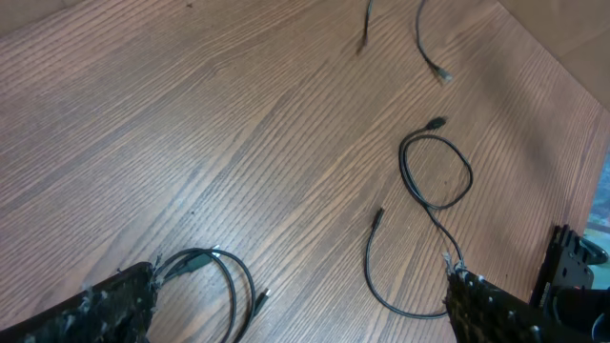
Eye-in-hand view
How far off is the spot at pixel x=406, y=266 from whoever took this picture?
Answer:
16.7 in
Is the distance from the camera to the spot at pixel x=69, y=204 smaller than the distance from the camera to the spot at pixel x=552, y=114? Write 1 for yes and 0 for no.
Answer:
1
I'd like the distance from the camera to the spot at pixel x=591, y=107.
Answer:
27.8 in
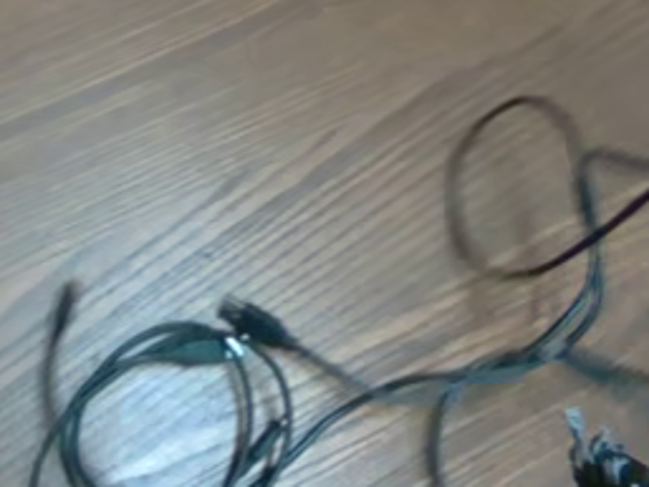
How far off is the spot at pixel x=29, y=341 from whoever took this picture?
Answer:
17.3 in
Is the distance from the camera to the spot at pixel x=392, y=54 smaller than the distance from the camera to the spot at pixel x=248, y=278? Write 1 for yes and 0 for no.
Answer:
0
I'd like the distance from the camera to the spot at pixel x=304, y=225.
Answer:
19.9 in
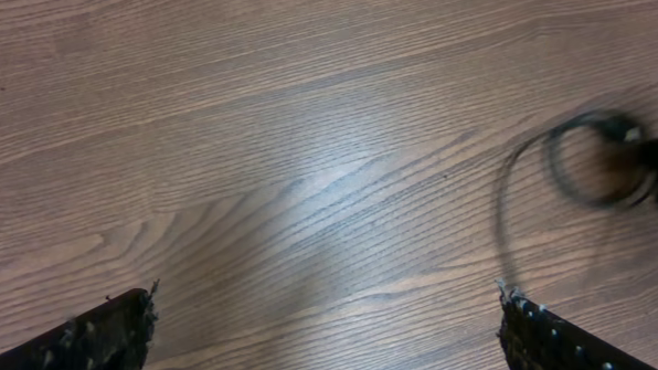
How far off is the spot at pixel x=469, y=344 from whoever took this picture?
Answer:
13.5 in
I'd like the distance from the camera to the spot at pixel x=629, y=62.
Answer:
15.7 in
